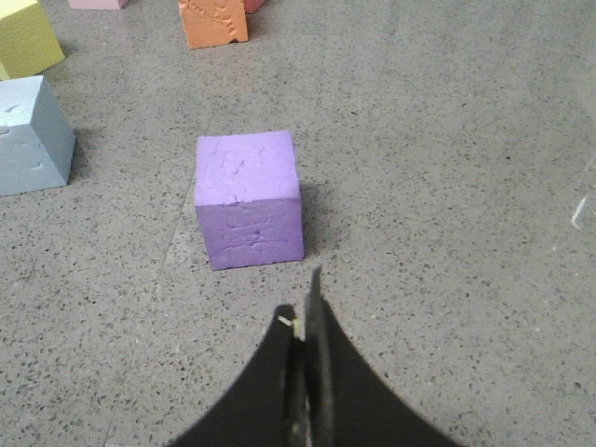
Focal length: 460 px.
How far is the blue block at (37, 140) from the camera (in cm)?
33.8
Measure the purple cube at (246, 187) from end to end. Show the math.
True size: about 8.0 cm
Edges: (242, 135), (253, 264)
Size in the image = sqrt((253 - 242)^2 + (264 - 135)^2) = 129 px
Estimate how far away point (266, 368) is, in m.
0.083
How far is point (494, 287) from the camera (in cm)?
27.3
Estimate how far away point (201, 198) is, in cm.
25.0
